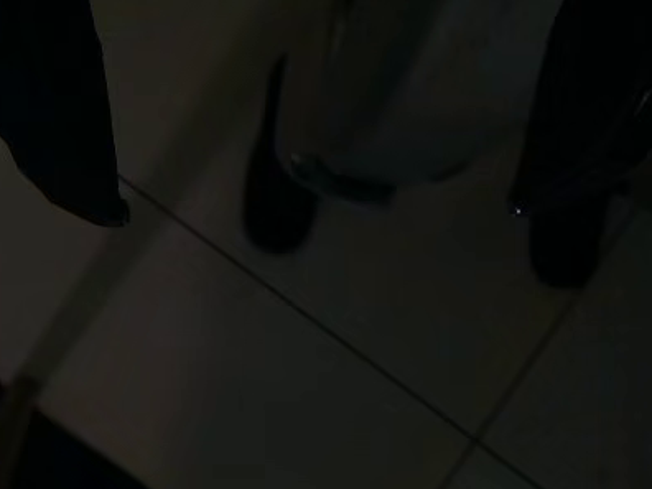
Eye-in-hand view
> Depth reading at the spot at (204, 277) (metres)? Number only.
0.651
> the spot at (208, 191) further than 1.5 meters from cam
no
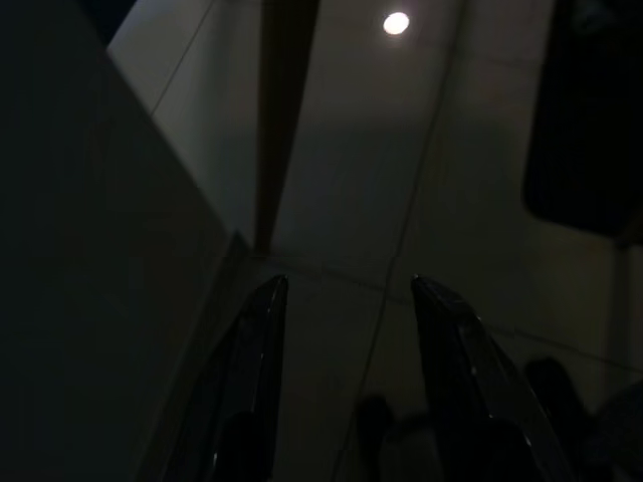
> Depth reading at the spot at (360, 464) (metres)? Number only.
0.636
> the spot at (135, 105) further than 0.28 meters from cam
yes
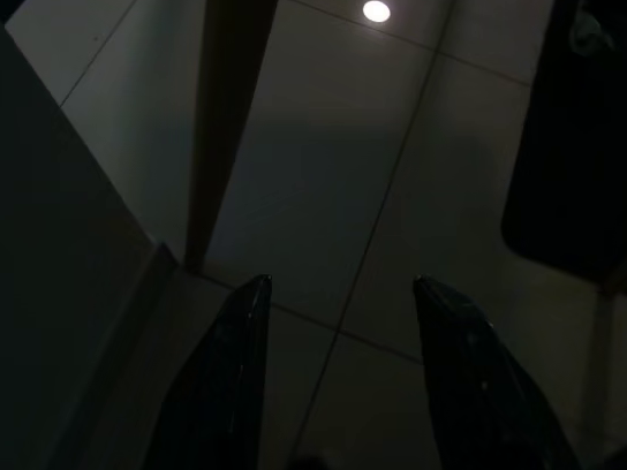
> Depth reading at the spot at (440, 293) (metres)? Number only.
0.096
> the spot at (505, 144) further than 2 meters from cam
no
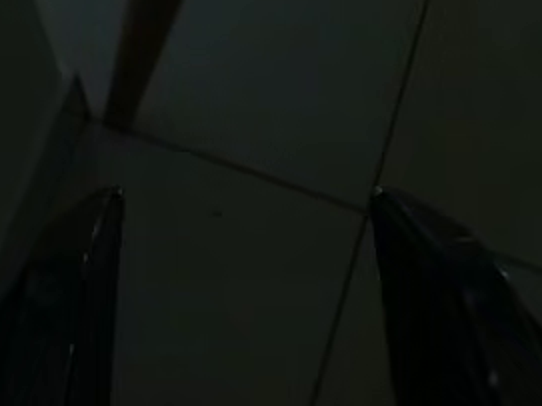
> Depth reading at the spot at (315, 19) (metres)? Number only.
0.785
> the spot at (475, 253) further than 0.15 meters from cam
no
